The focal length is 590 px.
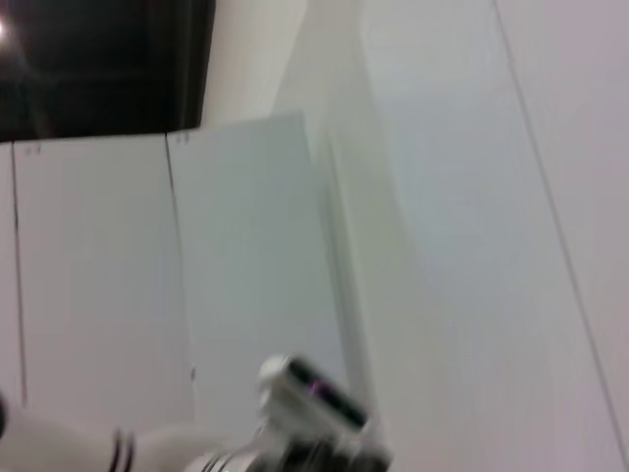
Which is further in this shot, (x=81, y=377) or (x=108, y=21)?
(x=108, y=21)

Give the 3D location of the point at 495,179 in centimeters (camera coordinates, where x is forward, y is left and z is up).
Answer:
(68.3, -20.0, 6.7)

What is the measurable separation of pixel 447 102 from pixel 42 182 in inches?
35.22

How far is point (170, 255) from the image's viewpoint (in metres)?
1.256

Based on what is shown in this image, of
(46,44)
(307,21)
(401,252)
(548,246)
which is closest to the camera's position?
(548,246)

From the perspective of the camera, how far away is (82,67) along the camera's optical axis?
4193 mm

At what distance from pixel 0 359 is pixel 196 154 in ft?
1.839

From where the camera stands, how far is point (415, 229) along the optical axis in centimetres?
86.7

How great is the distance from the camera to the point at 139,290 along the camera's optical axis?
1228 millimetres

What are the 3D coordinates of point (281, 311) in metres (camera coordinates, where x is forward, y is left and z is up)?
(1.221, 0.081, -0.151)

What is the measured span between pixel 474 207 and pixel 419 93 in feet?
0.609

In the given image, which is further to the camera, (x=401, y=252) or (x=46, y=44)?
(x=46, y=44)

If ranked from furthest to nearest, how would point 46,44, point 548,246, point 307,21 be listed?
point 46,44
point 307,21
point 548,246

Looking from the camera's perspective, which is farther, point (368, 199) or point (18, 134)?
point (18, 134)

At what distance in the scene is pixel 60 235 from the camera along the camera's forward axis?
48.50 inches

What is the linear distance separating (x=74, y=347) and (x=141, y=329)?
0.421 feet

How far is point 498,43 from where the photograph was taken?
65.2 centimetres

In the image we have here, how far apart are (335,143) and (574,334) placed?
657 mm

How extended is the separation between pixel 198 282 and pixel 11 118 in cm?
364.4

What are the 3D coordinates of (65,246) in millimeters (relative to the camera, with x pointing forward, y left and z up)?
(1228, 523, -17)

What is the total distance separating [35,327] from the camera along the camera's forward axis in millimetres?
1179

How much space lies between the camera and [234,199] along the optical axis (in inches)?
50.63

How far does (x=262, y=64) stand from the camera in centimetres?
158.3
